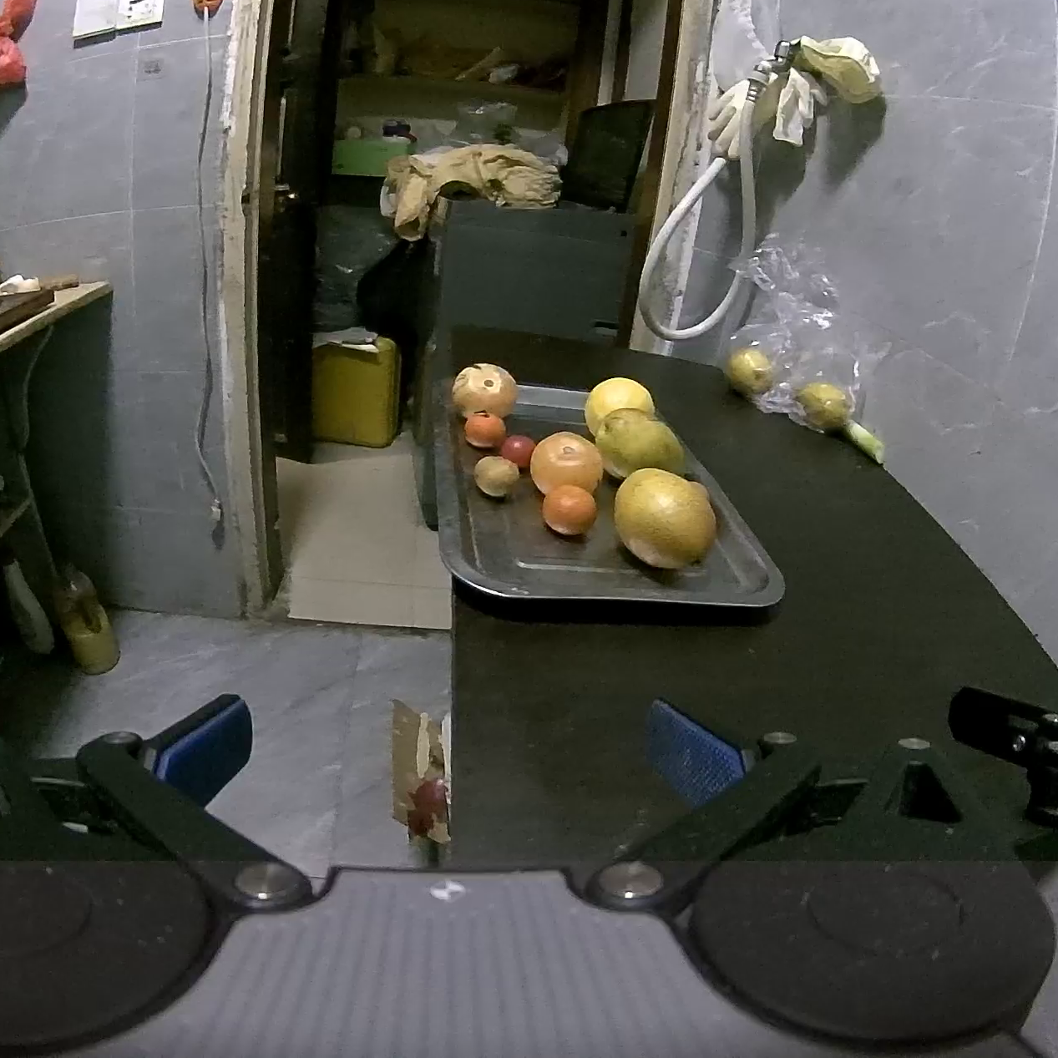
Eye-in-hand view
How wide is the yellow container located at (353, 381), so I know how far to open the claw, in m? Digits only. 0.274
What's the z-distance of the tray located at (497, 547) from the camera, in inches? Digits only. 14.1
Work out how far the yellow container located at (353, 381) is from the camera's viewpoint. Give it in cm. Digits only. 187.7
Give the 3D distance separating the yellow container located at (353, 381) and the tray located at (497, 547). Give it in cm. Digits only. 164.3
